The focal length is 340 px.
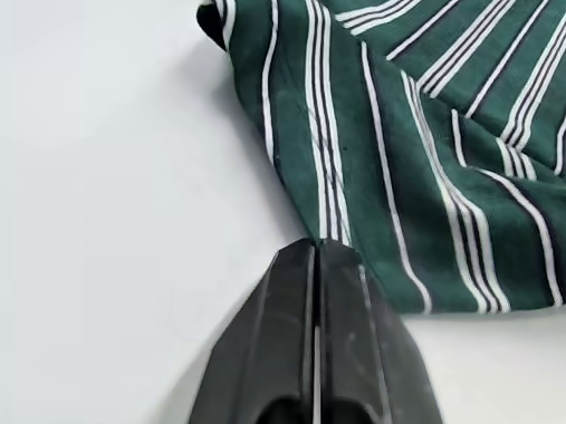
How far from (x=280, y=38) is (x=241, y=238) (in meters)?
0.07

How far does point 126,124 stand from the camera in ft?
0.38

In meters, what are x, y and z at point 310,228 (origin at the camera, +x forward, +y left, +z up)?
(0.098, -0.008, -0.005)

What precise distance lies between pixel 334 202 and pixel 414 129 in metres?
0.04

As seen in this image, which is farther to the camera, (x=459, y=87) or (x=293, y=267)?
(x=459, y=87)

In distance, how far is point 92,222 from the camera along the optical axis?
0.10 metres

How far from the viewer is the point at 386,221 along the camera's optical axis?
0.354 feet

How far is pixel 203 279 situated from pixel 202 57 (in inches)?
3.47

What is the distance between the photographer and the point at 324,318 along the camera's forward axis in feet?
0.21

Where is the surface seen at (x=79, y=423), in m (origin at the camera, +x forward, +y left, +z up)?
(0.080, 0.046, -0.048)

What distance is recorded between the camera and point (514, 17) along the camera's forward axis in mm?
174

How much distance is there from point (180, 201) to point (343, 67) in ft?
0.24

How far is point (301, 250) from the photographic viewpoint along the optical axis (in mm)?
80

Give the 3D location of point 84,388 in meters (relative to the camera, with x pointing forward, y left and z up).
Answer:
(0.083, 0.047, -0.042)

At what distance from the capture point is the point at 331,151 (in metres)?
0.11

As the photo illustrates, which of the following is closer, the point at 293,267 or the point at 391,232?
the point at 293,267

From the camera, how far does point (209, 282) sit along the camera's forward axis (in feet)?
0.33

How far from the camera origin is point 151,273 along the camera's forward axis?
97 mm

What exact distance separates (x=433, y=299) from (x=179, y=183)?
0.09 metres

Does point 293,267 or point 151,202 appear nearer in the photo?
point 293,267

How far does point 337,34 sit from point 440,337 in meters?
0.11
